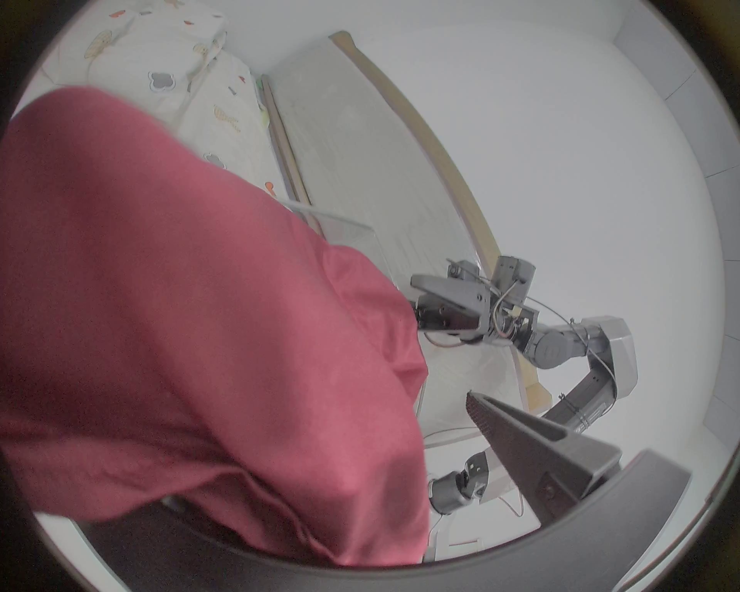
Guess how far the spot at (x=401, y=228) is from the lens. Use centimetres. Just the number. 40.8
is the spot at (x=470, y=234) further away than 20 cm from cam yes
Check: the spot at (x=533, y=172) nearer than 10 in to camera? no
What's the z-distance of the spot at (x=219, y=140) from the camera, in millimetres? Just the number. 251
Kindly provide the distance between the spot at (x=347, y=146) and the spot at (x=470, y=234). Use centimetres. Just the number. 36.0
